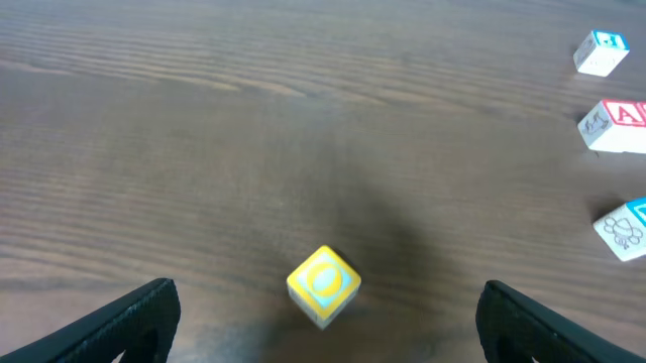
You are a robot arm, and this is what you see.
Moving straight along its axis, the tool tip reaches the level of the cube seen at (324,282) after 6.2 centimeters.
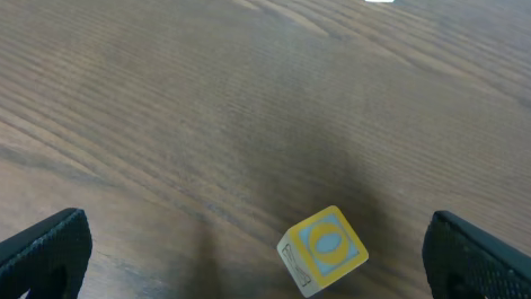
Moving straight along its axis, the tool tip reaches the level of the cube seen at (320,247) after 5.2 centimeters.
